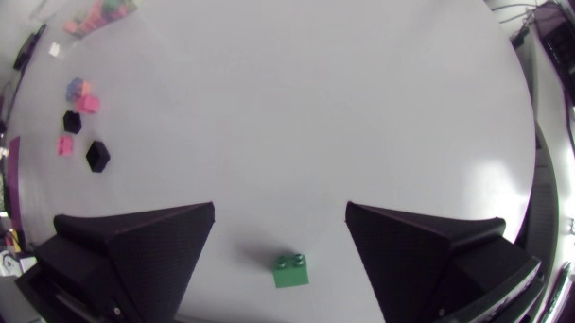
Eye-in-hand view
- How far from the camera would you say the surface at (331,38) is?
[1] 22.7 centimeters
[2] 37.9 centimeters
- 1
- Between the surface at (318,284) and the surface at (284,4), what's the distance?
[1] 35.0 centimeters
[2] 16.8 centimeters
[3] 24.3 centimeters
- 1
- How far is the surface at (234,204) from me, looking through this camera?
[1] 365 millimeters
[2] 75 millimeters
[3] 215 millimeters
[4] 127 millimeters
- 3
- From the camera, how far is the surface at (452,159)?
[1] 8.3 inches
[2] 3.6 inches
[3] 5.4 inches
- 1
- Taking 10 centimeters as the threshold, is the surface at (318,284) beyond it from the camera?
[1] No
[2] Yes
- 2
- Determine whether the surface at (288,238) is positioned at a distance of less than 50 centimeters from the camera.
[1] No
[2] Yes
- 2
